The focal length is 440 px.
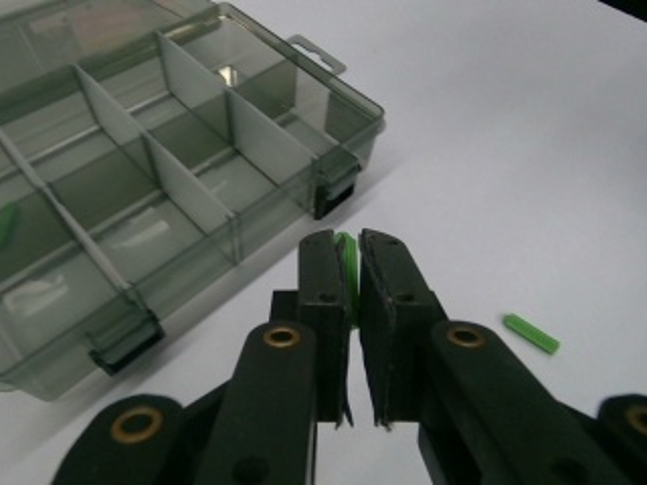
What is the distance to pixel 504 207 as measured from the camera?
0.250 meters

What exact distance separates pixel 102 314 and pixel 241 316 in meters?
0.063

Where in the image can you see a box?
(178, 112)

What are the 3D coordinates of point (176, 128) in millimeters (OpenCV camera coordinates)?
(-71, -55, 208)

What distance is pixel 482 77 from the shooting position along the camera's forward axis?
31.2 centimetres

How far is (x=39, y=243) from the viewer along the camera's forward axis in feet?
0.628

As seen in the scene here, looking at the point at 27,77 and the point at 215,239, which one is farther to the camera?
the point at 27,77

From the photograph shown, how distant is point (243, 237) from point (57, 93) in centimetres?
13.0

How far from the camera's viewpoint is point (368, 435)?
176mm

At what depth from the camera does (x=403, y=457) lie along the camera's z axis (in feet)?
0.566

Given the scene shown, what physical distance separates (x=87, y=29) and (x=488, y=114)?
275 millimetres

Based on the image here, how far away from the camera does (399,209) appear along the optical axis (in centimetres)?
24.0

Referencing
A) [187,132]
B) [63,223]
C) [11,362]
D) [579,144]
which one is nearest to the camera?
[11,362]

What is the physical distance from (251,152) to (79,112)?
9.8 centimetres

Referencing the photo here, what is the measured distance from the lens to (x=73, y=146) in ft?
0.780

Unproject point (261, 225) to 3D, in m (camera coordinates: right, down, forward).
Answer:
(-0.028, -0.008, 0.195)

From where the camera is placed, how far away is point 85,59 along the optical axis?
0.219 m

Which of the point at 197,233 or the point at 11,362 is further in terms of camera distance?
the point at 197,233

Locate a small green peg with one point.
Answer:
(344,251)
